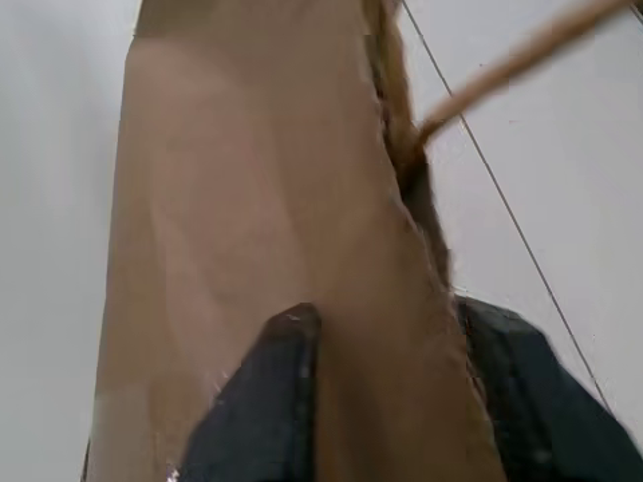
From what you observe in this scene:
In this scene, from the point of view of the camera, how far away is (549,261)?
0.26 m

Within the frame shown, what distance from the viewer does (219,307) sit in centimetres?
11.5

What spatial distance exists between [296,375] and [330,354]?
17 mm

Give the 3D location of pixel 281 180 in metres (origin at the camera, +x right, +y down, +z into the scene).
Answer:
(-0.008, -0.013, 0.113)

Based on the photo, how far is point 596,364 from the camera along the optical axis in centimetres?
23.0

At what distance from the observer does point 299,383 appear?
7.0 centimetres

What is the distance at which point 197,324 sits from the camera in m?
0.12

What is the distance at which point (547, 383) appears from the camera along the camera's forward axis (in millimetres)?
65

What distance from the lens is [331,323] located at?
0.294ft

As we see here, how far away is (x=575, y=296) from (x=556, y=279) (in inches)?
0.46

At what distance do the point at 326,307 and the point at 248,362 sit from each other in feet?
0.07

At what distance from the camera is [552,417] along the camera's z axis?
61 mm

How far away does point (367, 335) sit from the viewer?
8.2cm

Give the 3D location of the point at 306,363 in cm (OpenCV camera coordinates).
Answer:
(-0.2, 1.7, 7.4)

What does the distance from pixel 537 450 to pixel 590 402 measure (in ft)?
0.04

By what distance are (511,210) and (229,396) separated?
0.748ft

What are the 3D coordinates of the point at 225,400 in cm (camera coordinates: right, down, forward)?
(-1.3, 2.1, 6.9)
